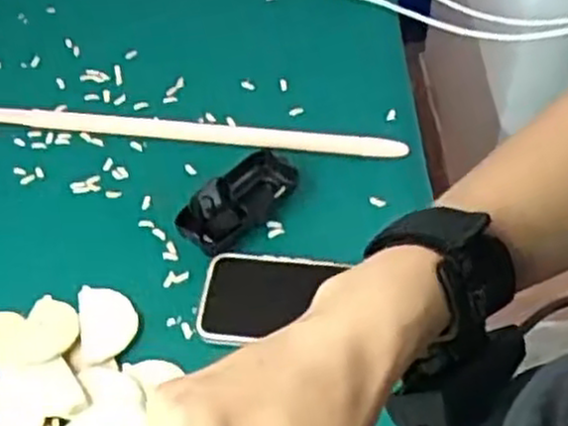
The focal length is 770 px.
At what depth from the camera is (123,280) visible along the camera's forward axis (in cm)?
61.5

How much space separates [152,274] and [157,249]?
0.026 metres

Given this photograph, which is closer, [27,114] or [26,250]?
[26,250]

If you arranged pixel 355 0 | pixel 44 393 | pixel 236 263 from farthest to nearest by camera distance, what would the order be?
pixel 355 0 > pixel 236 263 > pixel 44 393

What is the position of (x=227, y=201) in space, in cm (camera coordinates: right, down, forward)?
(-4.7, -1.0, 63.9)

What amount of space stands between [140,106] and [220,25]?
152 millimetres

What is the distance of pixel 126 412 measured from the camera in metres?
0.534

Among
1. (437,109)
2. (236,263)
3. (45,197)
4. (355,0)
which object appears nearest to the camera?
(236,263)

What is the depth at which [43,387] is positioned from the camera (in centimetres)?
54.9

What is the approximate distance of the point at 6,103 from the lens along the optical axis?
2.458ft

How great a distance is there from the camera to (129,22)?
2.697ft

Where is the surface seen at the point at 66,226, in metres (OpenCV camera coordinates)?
(-0.188, 0.012, 0.659)

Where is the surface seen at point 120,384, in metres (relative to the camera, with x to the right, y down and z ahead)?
(-0.119, 0.125, 0.552)

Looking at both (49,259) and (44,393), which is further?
(49,259)

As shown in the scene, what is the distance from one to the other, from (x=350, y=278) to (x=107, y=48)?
570 millimetres

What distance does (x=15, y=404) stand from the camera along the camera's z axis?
1.776 ft

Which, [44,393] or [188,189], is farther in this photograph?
[188,189]

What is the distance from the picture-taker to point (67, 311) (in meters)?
0.595

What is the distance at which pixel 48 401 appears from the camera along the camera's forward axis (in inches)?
21.27

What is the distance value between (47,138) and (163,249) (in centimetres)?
18.3

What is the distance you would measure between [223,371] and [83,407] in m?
0.308

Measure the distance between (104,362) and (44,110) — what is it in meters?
0.283

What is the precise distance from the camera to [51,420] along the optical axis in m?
0.533
